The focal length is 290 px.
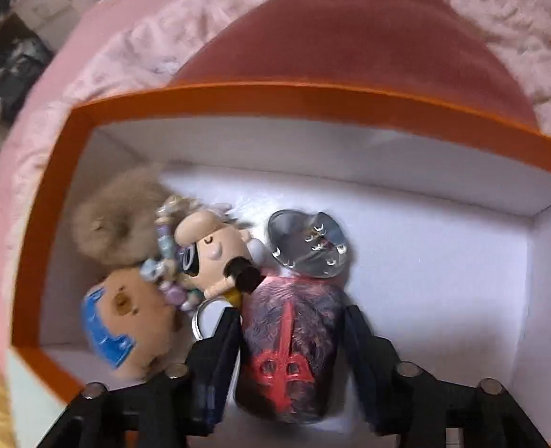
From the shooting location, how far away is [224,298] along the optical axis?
11.8 cm

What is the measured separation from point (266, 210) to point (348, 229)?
41 mm

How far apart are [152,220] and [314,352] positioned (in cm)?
9.4

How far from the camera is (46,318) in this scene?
0.388 ft

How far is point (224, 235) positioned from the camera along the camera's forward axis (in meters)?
0.123

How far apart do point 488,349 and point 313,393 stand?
8.1 cm

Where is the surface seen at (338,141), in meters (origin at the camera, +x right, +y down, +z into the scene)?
(0.026, -0.035, 0.117)

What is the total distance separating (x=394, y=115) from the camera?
9.4 cm

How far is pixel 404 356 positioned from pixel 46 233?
0.622 ft

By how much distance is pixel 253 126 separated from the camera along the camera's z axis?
0.122 metres

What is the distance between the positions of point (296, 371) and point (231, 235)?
0.062 m

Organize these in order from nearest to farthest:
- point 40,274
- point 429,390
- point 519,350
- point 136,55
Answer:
point 429,390, point 519,350, point 40,274, point 136,55

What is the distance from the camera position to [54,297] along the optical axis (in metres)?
0.125

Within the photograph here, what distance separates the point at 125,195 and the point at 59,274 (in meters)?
0.064

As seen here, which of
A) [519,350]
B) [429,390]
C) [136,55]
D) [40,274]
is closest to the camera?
[429,390]

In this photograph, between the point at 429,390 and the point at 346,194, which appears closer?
the point at 429,390

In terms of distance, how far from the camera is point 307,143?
4.84 inches

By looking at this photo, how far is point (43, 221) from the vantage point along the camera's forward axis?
0.406ft

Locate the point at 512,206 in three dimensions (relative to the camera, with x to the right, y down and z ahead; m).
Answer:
(0.117, -0.009, 0.109)

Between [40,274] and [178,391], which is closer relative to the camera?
[178,391]

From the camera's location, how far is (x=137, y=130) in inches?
5.61

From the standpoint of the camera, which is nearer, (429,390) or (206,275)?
(429,390)

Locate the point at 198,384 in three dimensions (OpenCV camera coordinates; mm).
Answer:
(-22, 44, 70)
